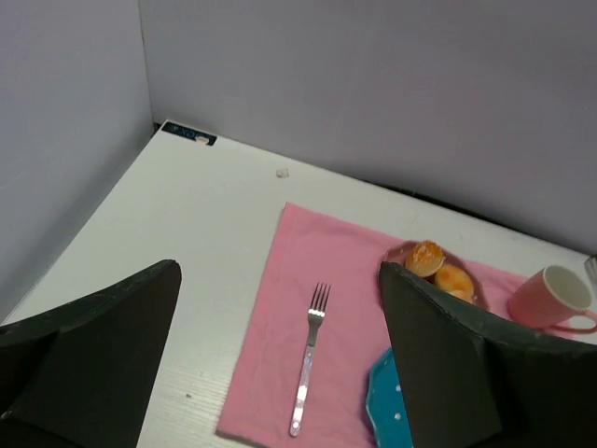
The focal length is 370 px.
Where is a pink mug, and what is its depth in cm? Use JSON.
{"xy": [554, 296], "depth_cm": 55.2}
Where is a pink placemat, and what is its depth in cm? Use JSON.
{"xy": [315, 247], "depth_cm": 63.4}
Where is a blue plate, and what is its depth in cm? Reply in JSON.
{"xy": [384, 403], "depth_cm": 49.1}
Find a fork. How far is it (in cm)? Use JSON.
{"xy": [315, 315], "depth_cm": 55.5}
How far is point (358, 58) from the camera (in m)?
0.599
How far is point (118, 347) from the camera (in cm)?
9.9
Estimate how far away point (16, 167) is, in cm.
46.1
